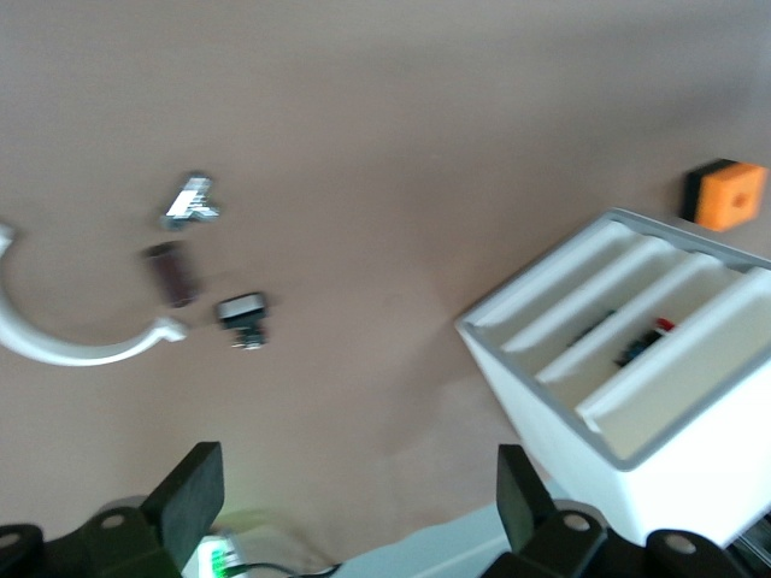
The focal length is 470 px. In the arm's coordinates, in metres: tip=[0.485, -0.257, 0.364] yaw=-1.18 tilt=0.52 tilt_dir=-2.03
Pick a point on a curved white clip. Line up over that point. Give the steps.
Curved white clip: at (25, 340)
Going straight down, the gripper lands at: (248, 203)
Error right in the picture ≈ -0.225 m
Error up in the picture ≈ -0.105 m
Picture right, in the arm's axes = (cos(yaw), sin(yaw)) = (cos(-1.18), sin(-1.18)) = (0.381, -0.925)
Picture up, in the arm's axes = (-sin(yaw), cos(yaw)) = (0.925, 0.381)
Move = error right × picture right + error up × picture up = -0.225 × (0.381, -0.925) + (-0.105) × (0.925, 0.381) = (-0.183, 0.168) m
Goal = tip + move = (0.485, -0.257) + (-0.183, 0.168) = (0.302, -0.089) m
Length of the move = √((-0.183)² + 0.168²) = 0.248 m
Lined up before the move (within 0.02 m)? 0.248 ≥ 0.02, so no
